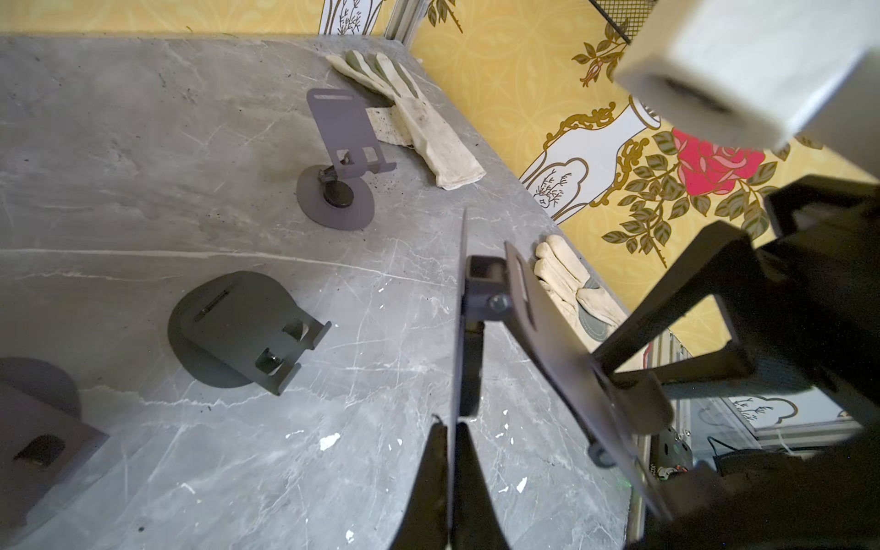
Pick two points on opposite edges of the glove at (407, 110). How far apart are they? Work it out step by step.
True size ≈ 25.8 cm
Opposite edges: (354, 50), (470, 182)
Apparent size = √((470 − 354)² + (182 − 50)²) = 176 px
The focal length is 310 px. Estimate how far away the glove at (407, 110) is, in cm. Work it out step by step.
Depth = focal length × true size ÷ apparent size = 310 × 25.8 ÷ 176 = 45.4 cm
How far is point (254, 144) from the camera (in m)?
0.318
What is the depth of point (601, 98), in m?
0.504
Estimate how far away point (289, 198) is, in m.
0.310
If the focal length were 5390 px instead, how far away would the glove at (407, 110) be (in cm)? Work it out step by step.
Depth = focal length × true size ÷ apparent size = 5390 × 25.8 ÷ 176 = 790.1 cm
